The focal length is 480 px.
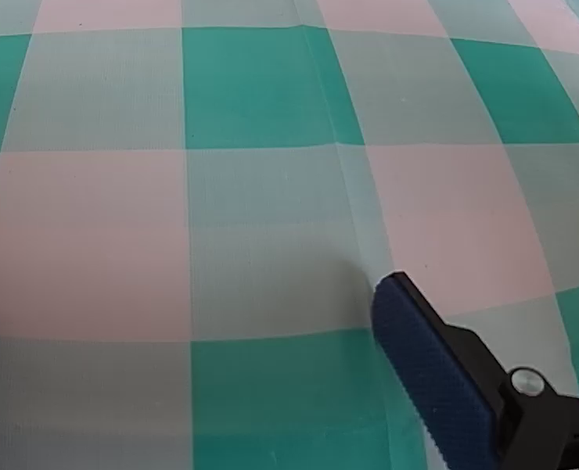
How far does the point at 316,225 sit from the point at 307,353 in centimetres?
3.6

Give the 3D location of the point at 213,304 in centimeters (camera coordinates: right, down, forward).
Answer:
(-1.9, 1.8, 12.0)

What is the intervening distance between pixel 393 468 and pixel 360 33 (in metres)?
0.153

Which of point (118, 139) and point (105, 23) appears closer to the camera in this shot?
point (118, 139)

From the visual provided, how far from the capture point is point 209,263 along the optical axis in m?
0.125

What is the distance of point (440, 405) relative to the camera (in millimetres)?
88

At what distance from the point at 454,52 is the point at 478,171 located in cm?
6.1

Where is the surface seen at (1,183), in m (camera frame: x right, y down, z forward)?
(-0.082, -0.013, 0.121)

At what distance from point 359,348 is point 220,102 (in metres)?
0.087

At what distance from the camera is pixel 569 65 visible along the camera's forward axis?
7.99 inches

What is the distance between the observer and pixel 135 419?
0.339 ft

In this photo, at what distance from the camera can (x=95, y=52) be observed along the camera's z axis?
0.150 metres

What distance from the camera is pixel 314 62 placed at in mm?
166

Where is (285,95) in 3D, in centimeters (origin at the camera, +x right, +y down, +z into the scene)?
(0.0, -4.6, 15.6)

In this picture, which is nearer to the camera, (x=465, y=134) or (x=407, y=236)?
(x=407, y=236)

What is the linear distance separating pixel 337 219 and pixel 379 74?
0.064 meters

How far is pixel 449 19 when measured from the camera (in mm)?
197

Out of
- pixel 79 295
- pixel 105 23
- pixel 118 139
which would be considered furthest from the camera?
pixel 105 23

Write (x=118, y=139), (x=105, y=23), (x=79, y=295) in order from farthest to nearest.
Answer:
(x=105, y=23), (x=118, y=139), (x=79, y=295)

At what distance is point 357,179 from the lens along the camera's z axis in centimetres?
14.6

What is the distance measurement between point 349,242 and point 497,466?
0.262 feet

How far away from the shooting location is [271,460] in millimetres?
106

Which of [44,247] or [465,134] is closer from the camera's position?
[44,247]
